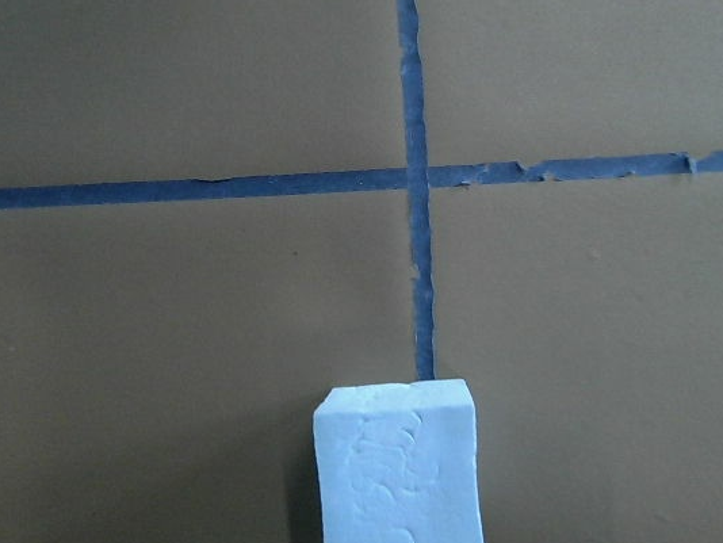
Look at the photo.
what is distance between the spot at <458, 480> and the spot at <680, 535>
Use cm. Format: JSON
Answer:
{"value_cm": 13.0}
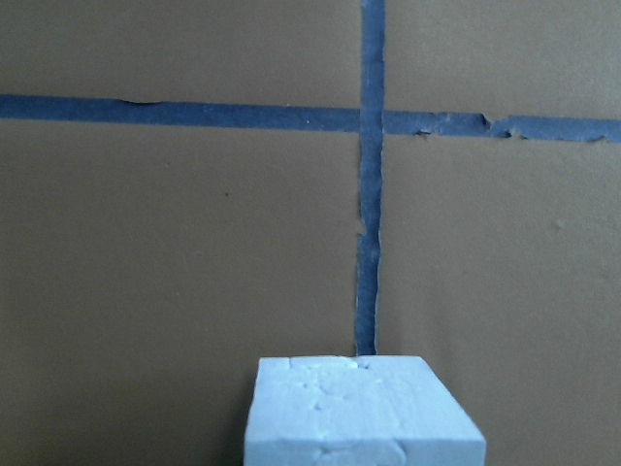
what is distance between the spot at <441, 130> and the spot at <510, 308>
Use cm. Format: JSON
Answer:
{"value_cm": 7.9}
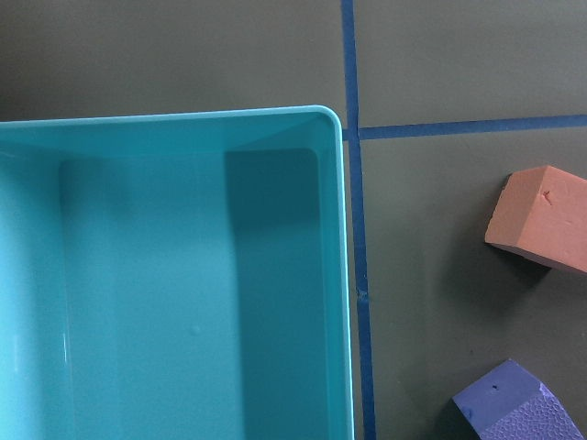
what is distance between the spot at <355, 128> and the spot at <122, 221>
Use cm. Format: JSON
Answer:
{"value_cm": 21.2}
